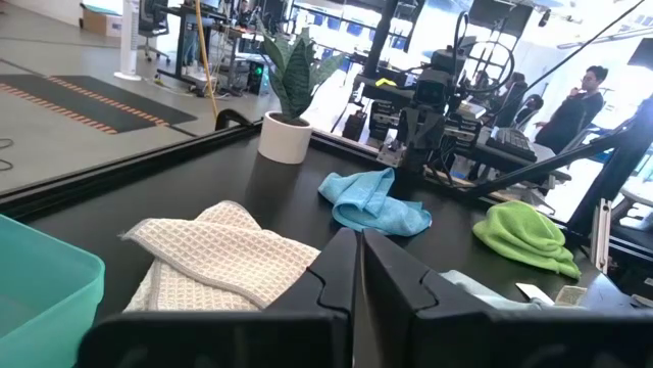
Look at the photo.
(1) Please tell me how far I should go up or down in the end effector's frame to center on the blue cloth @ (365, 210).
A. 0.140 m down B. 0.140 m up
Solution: A
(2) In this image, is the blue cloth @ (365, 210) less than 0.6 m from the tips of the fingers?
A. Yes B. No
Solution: A
